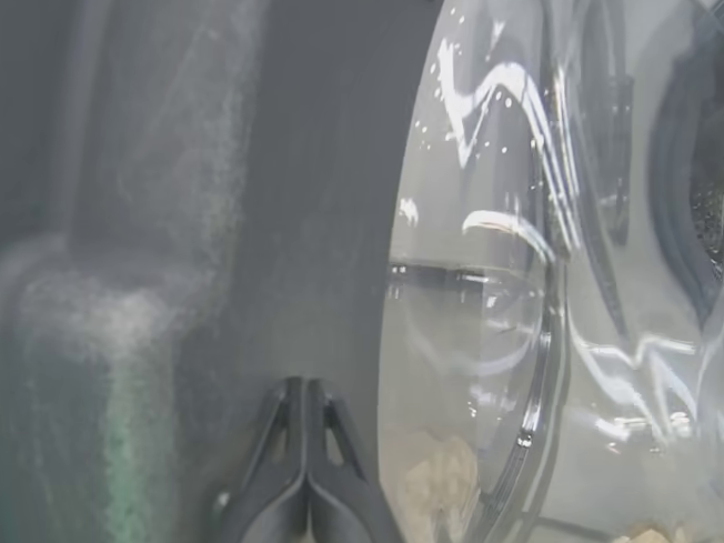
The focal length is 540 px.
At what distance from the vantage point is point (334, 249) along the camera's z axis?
11.6 centimetres

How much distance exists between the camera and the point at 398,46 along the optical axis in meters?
0.13

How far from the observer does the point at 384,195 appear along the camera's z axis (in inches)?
5.16

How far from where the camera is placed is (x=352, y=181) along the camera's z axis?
4.72 inches
